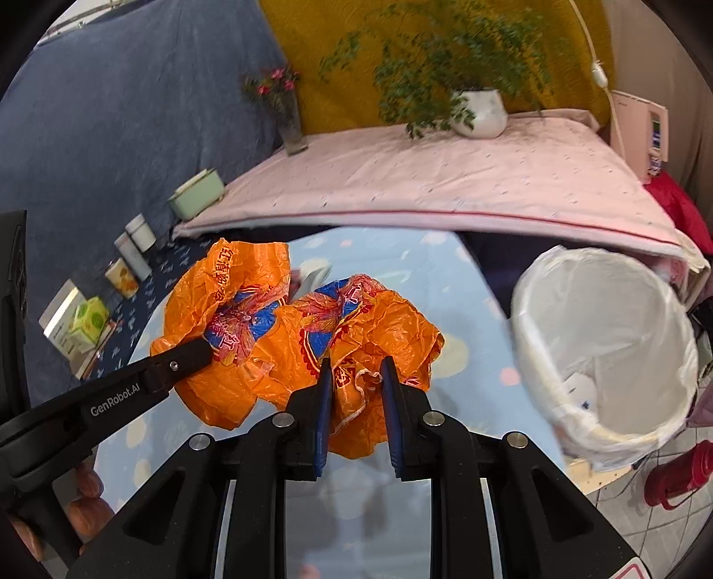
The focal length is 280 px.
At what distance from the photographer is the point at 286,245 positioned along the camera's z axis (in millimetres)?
223

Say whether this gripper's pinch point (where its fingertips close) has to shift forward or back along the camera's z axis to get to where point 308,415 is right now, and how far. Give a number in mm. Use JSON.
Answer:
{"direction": "back", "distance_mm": 49}

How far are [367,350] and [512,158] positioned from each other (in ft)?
1.860

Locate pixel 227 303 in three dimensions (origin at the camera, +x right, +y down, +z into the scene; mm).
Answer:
(-92, 2, 180)

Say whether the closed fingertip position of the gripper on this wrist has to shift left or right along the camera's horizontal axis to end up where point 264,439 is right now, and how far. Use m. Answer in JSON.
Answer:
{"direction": "left", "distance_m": 0.027}

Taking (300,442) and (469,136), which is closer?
(300,442)

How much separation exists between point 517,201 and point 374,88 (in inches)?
32.43

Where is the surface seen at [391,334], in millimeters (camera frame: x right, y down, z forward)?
(15, 16, 124)

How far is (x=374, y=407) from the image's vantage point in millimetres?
113

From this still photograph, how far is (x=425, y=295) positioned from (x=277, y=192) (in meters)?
0.535

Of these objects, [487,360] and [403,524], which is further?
[487,360]

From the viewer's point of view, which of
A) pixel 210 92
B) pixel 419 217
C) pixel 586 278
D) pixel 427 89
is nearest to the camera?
pixel 586 278

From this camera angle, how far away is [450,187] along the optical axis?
1.364 feet

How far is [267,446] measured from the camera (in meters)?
0.063

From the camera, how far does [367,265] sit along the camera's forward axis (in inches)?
15.26

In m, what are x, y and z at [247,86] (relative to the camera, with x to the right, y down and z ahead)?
(-0.457, -0.877, 0.816)

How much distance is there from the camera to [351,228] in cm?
47.5

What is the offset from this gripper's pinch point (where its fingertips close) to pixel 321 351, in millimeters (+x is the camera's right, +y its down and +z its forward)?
(-21, -7, 23)

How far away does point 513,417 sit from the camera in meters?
0.187

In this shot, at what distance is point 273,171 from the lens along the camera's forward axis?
88.2cm

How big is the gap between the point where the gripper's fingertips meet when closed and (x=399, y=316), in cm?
3.4

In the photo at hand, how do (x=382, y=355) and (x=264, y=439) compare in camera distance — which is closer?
(x=264, y=439)

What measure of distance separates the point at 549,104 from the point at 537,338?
0.875m

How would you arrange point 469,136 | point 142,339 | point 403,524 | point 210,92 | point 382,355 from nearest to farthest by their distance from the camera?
1. point 382,355
2. point 403,524
3. point 142,339
4. point 469,136
5. point 210,92

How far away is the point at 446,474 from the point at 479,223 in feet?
1.223

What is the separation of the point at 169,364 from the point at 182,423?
0.821 ft

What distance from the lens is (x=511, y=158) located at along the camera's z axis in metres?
0.459
